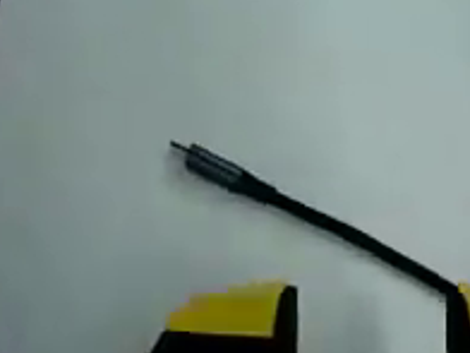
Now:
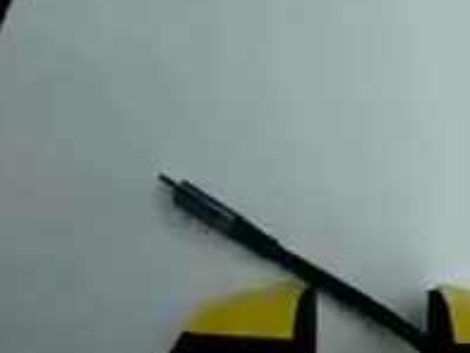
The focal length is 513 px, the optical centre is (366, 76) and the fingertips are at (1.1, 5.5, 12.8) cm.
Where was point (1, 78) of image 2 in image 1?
out of view
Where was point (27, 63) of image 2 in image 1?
[17, 65]
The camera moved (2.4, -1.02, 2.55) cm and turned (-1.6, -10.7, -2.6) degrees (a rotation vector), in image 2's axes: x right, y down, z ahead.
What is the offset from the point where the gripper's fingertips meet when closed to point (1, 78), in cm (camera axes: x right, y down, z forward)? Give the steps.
Same point in image 1: out of view, so can't triangulate
Estimated depth ≈ 14.7 cm
Right of the camera ≈ -12.9 cm
Down from the camera ≈ 0.0 cm
From the fingertips = (right, down, depth) - fingertips = (-12.9, 0.0, 14.7) - (1.1, 5.5, 12.8) = (-14.0, -5.5, 1.9) cm
Between the fingers? no
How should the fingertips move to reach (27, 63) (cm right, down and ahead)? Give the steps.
Same point in image 1: (17, 65)
Lens distortion: noticeable, but triangulation still works here
Without the rotation = (17, 65) rotated by (1.6, 10.7, 2.6) degrees = (143, 40)
Parallax in x = 143 - 27 = 116 px
Pixels from centre = 143 - 366 = -223 px
Depth = (focal length * move right - pixels from centre * move ahead) / parallax = (513 * 2.4 - (-223) * 2.55) / 116 = (1231.2 - (-568.65)) / 116 = 1799.85 / 116 = 15.5 cm
Right of the camera ≈ -12.2 cm
Down from the camera ≈ -0.5 cm
From the fingertips = (right, down, depth) - fingertips = (-12.2, -0.5, 15.5) - (1.1, 5.5, 12.8) = (-13.3, -6.0, 2.7) cm
Between the fingers? no
